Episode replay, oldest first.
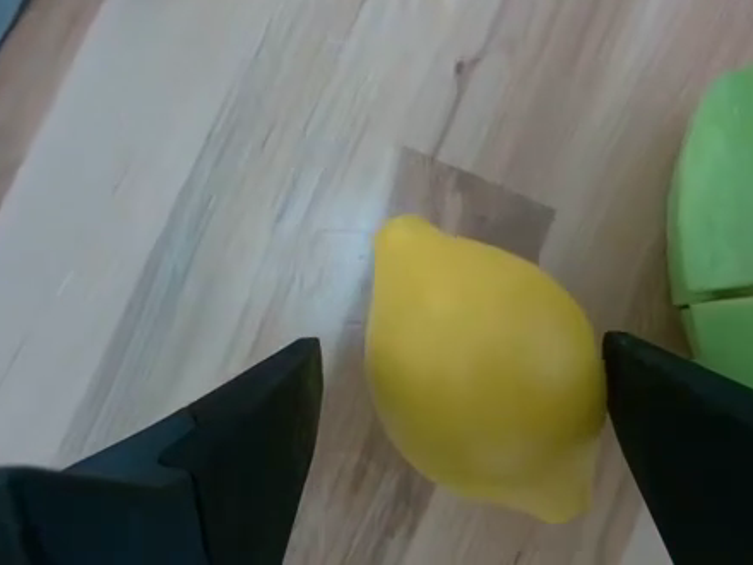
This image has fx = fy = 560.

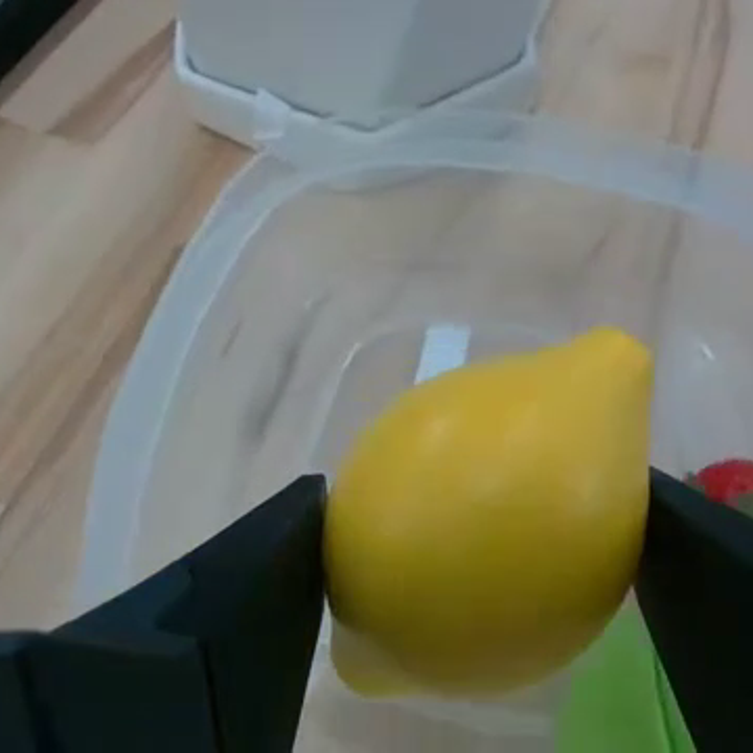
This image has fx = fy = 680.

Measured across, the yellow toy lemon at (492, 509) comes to 42mm.
